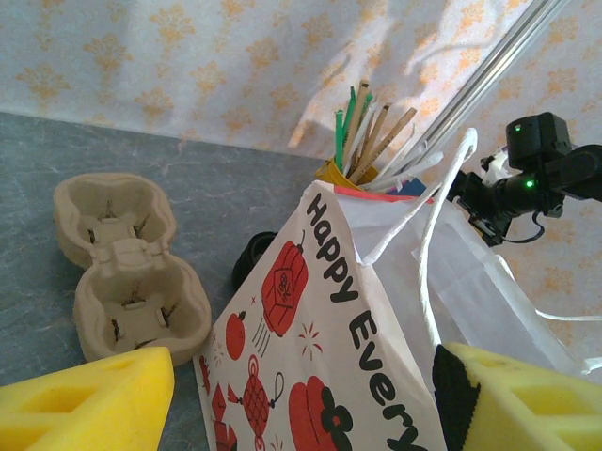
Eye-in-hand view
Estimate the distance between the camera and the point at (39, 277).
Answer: I'd say 36.0 centimeters.
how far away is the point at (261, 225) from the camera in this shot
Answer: Somewhere near 55.9 centimeters.
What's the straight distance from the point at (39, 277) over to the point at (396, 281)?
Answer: approx 34.0 centimeters
